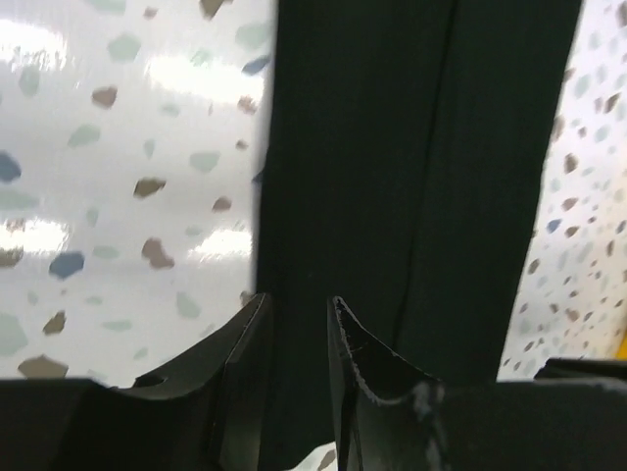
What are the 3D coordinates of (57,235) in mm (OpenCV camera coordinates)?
(-124, -2, 178)

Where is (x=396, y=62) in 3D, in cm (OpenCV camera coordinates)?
(4.6, -10.6, 22.9)

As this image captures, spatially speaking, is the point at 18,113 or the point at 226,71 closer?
the point at 18,113

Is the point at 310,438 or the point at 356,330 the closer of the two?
the point at 356,330

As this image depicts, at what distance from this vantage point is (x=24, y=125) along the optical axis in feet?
0.533

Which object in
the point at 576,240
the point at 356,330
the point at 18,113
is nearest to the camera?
the point at 356,330

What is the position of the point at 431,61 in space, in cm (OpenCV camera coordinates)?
(7.1, -11.2, 23.9)

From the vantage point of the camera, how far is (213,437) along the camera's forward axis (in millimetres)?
63

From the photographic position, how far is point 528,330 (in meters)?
0.378

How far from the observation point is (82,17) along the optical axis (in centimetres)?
16.2

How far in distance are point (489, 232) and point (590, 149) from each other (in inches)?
5.56

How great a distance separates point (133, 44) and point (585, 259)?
43.6 centimetres

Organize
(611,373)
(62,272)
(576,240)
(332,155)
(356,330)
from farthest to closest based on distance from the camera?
(576,240) > (611,373) > (332,155) > (62,272) > (356,330)

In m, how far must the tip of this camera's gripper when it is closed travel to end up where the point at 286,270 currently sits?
0.089

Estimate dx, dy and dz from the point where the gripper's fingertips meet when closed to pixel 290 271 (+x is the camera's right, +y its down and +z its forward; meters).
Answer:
(-0.010, -0.004, 0.089)

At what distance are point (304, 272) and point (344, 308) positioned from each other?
0.118m

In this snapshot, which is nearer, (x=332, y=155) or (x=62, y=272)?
(x=62, y=272)

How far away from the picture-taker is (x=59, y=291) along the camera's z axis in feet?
0.605

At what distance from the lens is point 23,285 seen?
17.7cm

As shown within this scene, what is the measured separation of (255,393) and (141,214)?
0.127m

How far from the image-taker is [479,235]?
0.990ft

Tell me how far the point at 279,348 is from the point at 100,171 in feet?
0.481

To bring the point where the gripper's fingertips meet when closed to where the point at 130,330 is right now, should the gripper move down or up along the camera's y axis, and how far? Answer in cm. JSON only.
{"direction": "down", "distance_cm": 2.5}

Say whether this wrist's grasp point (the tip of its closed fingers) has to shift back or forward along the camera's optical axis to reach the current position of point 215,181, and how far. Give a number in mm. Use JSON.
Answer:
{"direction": "forward", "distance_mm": 56}

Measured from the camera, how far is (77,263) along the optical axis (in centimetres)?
18.5

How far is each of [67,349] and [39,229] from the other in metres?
0.064

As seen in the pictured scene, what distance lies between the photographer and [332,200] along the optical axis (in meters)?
0.236
